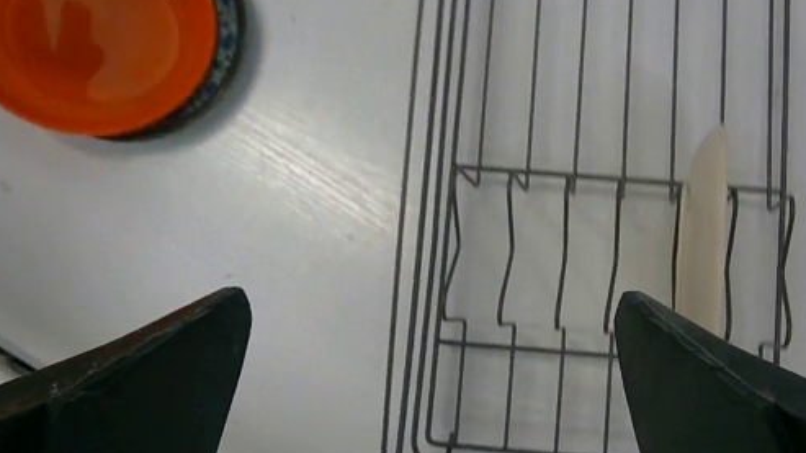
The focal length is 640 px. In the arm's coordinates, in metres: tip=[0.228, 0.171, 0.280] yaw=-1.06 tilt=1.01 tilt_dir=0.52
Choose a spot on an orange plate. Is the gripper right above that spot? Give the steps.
Orange plate: at (100, 56)
Spot straight below the gripper: (458, 311)
Error right in the image ≈ -0.236 m
Error up in the image ≈ 0.166 m
Image right, in the arm's axes = (cos(yaw), sin(yaw)) = (cos(-1.06), sin(-1.06)) = (0.489, -0.872)
Image up, in the arm's axes = (-sin(yaw), cos(yaw)) = (0.872, 0.489)
Move = error right × image right + error up × image up = -0.236 × (0.489, -0.872) + 0.166 × (0.872, 0.489) = (0.029, 0.287) m
Goal = tip + move = (0.228, 0.171) + (0.029, 0.287) = (0.257, 0.458) m
Distance to move = √(0.029² + 0.287²) = 0.288 m
Lined up (within 0.02 m)? 0.288 ≥ 0.02, so no
